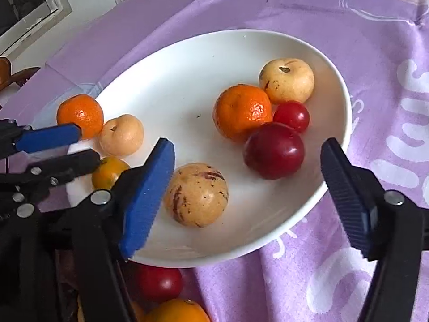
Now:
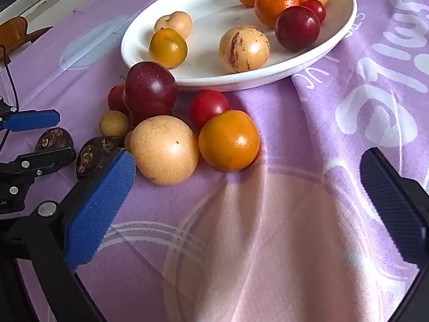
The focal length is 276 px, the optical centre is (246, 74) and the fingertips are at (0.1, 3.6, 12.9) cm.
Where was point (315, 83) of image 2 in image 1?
[287, 240]
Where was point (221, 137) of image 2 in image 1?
out of view
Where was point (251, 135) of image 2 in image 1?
out of view
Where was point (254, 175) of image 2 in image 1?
out of view
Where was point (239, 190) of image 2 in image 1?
out of view
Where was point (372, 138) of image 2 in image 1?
[348, 320]
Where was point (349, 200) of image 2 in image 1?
out of view
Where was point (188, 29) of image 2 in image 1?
[138, 140]
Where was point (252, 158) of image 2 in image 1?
out of view
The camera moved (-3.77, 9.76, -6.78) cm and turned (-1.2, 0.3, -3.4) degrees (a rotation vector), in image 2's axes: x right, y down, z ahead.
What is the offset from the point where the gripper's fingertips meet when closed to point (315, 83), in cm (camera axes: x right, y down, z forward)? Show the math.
Match in image 1: (287, 240)
Lens distortion: too large to triangulate
Estimated depth ~ 21.9 cm
Right of the camera = (x - centre x) * depth / focal length = (315 - 246) * 21.9 / 276 = 5.5 cm
Down from the camera = (y - centre y) * depth / focal length = (83 - 74) * 21.9 / 276 = 0.7 cm
Offset = (right, down, depth) - fingertips = (5.5, 0.7, 21.9) - (0.1, 3.6, 12.9) = (5.4, -2.9, 9.0) cm
Would closing now pinch that exact spot? no
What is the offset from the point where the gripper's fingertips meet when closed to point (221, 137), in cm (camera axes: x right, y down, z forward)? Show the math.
Match in image 1: out of view, so can't triangulate
Estimated depth ~ 16.0 cm
Right of the camera = (x - centre x) * depth / focal length = (221 - 246) * 16.0 / 276 = -1.4 cm
Down from the camera = (y - centre y) * depth / focal length = (137 - 74) * 16.0 / 276 = 3.7 cm
Offset = (right, down, depth) - fingertips = (-1.4, 3.7, 16.0) - (0.1, 3.6, 12.9) = (-1.5, 0.1, 3.1) cm
Would closing now pinch that exact spot? no
